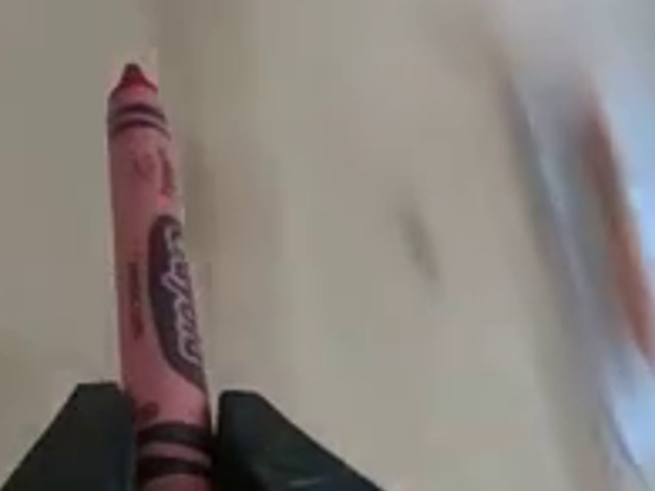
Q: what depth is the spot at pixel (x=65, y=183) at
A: Approximately 28.0 cm.
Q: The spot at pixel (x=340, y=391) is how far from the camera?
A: The spot at pixel (x=340, y=391) sits about 28.8 cm away.
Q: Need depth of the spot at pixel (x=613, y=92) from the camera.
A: Looks like 38.5 cm.
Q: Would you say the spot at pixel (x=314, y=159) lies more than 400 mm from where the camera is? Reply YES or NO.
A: NO
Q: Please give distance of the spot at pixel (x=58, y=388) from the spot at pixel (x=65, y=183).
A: It comes to 5.7 cm.
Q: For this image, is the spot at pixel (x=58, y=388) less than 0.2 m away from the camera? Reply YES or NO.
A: NO
